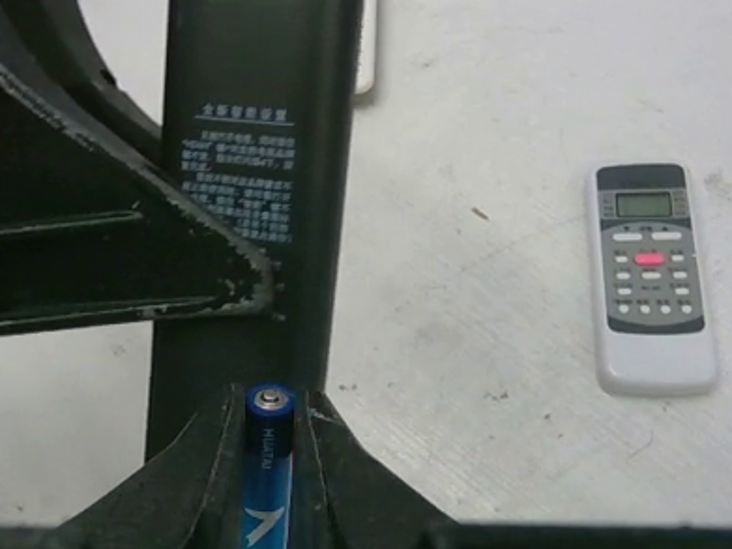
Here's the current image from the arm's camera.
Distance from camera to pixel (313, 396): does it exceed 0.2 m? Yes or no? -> No
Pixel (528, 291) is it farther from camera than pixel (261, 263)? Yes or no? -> Yes
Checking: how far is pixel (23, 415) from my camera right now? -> About 0.422 m
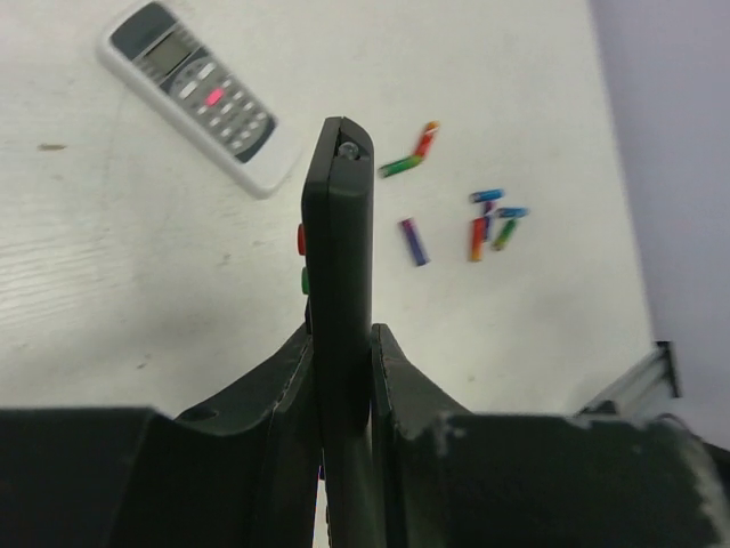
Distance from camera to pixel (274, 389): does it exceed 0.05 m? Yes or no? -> Yes
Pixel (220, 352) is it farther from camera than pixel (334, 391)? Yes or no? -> Yes
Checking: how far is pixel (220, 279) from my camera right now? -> About 0.295 m
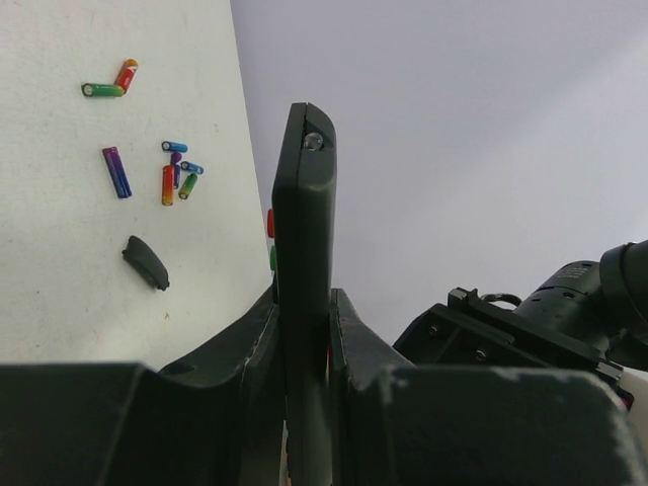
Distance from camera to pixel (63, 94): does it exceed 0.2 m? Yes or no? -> Yes
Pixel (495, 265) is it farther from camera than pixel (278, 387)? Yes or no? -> Yes
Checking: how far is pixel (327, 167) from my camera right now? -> About 0.089 m
